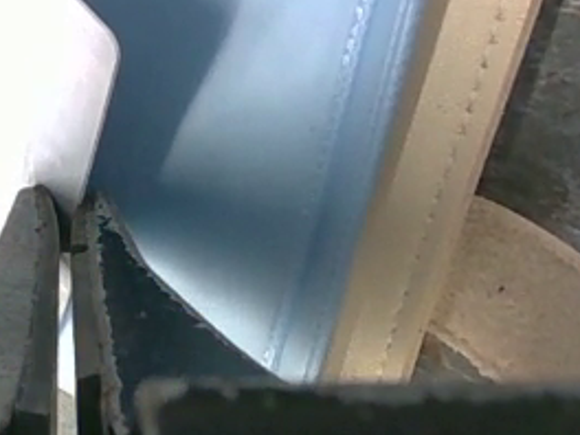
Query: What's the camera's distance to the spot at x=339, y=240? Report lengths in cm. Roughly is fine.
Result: 14 cm, roughly.
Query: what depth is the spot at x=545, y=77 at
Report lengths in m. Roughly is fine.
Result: Its depth is about 0.12 m.
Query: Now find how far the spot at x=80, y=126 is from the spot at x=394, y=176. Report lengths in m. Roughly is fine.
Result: Best guess: 0.05 m.
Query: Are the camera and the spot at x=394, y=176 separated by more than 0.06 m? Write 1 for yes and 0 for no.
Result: 1
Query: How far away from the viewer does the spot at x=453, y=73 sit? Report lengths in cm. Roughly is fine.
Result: 12 cm or so.
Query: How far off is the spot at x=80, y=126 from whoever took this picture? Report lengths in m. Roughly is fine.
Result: 0.14 m, roughly.
